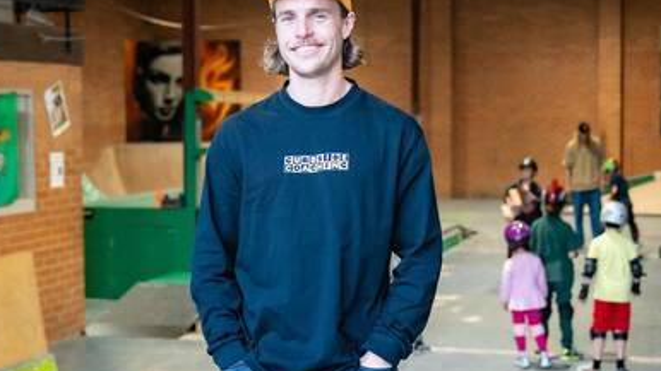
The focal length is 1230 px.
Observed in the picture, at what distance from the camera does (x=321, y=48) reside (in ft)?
10.7

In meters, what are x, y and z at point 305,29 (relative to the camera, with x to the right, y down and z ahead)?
(-0.07, -0.41, 3.28)

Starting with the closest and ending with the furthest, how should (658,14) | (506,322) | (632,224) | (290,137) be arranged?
(290,137) < (506,322) < (632,224) < (658,14)

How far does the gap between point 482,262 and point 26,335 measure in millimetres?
7722

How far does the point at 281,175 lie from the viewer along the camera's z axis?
3215 mm

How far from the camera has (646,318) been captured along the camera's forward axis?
473 inches

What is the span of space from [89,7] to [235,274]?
2450cm

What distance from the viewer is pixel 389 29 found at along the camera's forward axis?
91.4ft

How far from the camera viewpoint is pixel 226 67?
29126 millimetres

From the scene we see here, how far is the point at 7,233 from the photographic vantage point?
34.8 feet

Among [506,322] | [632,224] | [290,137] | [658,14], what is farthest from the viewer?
[658,14]

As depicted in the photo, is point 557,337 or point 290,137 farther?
point 557,337

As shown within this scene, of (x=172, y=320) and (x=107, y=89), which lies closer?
(x=172, y=320)

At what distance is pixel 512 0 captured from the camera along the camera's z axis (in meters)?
27.3

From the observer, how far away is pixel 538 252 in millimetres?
9765

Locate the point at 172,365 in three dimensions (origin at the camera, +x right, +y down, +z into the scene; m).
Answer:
(-1.32, 1.50, 10.30)

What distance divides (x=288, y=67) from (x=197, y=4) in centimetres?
1082

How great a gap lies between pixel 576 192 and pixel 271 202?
46.5 feet

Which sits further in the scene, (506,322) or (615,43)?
(615,43)

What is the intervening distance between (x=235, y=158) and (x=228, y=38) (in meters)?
25.9

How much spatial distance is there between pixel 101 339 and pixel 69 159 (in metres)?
1.71

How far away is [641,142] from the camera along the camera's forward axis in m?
26.4

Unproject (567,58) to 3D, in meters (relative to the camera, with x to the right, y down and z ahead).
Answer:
(5.19, -2.77, 26.96)
